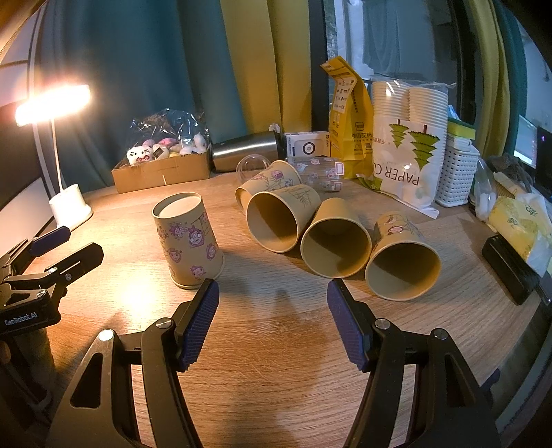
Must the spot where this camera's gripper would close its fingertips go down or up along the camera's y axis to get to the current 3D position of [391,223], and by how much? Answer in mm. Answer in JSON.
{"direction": "up", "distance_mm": 39}

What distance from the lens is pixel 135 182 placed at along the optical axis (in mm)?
427

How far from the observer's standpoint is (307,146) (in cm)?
49.7

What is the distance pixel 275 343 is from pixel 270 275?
0.08 metres

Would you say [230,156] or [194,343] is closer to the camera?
[194,343]

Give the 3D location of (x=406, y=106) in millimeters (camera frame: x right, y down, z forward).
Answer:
(216, -192, 253)

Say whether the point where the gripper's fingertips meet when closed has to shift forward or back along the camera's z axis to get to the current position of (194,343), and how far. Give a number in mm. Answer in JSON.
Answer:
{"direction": "back", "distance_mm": 55}

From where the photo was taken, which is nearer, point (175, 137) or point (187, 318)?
point (187, 318)

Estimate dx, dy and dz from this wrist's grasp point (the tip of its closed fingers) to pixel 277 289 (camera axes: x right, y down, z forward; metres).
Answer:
(0.003, 0.027, 0.076)

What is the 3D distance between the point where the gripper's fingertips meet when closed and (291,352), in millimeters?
70

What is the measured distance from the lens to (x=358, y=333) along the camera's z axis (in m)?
0.07

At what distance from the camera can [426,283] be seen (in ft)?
0.53

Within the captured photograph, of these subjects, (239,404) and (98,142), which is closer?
(239,404)

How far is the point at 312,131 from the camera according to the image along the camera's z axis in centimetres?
51.6

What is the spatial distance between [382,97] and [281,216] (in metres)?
0.27

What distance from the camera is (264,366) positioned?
139mm

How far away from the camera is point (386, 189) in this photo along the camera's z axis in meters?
0.34

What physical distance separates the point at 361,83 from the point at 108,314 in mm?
525

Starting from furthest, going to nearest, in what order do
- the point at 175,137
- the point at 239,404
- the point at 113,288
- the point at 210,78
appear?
the point at 175,137
the point at 210,78
the point at 113,288
the point at 239,404

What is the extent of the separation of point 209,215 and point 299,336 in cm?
23.6

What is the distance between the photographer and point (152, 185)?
0.44 metres

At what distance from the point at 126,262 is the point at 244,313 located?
0.19m

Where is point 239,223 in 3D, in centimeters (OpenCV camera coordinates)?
(-4.8, -0.3, 30.7)

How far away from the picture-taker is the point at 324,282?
0.683 ft

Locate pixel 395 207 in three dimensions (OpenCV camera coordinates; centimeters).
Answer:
(20.9, -3.1, 31.9)

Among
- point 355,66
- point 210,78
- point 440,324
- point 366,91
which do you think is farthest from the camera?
point 355,66
